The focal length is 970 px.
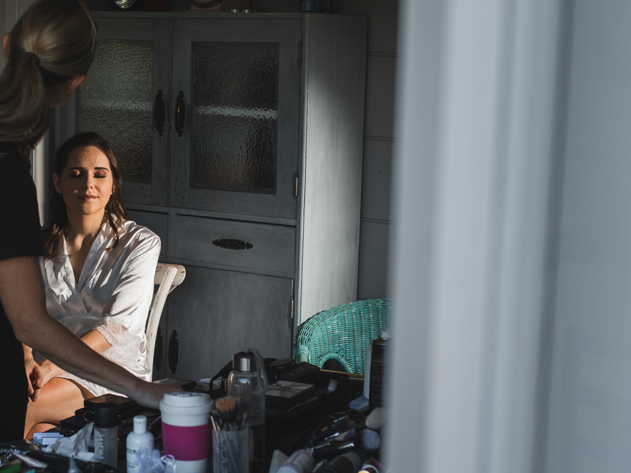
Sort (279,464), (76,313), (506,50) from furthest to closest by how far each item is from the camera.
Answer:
(76,313) → (279,464) → (506,50)

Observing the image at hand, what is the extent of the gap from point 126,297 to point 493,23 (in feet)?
8.79

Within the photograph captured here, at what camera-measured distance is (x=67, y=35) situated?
6.18 ft

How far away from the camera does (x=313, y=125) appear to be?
3361mm

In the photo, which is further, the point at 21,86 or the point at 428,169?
the point at 21,86

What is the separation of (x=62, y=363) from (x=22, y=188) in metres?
0.35

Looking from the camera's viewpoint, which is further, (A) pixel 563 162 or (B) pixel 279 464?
(B) pixel 279 464

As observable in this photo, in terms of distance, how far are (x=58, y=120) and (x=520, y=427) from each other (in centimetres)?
335

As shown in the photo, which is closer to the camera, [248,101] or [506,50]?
[506,50]

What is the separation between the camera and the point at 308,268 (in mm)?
3392

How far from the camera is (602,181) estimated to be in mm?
619

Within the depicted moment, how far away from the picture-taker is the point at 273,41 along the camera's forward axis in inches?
132

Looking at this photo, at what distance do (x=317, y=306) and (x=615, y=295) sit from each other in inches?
113

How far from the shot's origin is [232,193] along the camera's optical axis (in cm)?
346

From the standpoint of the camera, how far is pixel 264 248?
11.3 ft

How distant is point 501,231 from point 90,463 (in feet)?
3.94

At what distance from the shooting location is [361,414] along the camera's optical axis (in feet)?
6.58

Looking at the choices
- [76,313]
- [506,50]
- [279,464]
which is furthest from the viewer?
[76,313]

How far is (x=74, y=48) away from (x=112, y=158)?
1426 mm

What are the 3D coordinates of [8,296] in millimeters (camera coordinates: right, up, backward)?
(-589, -114, -1816)

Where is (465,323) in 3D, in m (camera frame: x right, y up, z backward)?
(0.09, -0.05, -0.59)

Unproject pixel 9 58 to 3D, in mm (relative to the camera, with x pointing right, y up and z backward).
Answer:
(-626, 365, -1960)

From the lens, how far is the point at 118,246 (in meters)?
3.26
